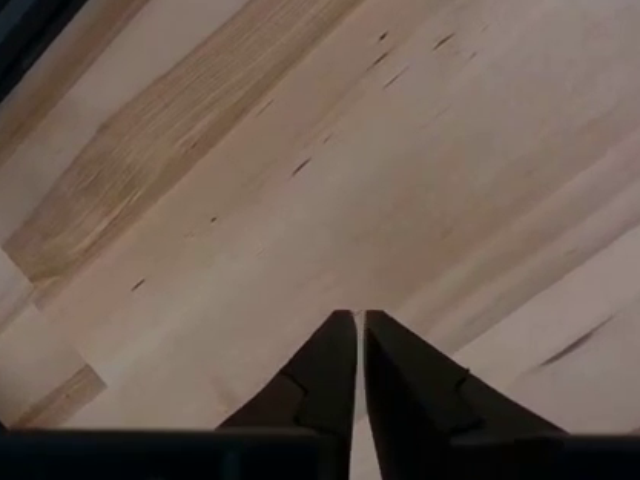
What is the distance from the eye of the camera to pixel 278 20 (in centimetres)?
17.0

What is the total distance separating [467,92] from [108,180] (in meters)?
0.133

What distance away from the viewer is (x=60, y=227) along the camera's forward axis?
19.5 centimetres

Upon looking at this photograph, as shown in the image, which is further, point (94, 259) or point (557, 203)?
point (94, 259)

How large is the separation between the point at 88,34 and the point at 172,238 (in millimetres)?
80

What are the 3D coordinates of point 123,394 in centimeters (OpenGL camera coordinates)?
(-8.1, -6.4, -20.2)

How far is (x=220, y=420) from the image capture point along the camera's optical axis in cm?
19.7

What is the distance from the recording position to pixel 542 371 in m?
0.173

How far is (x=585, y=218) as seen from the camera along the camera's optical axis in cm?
16.3

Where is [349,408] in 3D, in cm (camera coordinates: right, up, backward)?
(0.4, -2.3, -6.7)

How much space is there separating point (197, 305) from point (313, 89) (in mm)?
91

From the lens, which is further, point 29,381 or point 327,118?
point 29,381

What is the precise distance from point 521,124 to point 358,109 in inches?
2.10

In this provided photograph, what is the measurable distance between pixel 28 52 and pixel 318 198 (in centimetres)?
11.8

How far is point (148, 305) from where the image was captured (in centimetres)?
19.4

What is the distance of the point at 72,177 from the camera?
0.626 feet

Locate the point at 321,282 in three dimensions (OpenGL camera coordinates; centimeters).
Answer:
(0.1, -1.6, -18.1)

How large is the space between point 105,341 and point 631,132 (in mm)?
205

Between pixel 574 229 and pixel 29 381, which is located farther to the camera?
pixel 29 381

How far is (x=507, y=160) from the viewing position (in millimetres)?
164

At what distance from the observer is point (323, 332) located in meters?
0.093
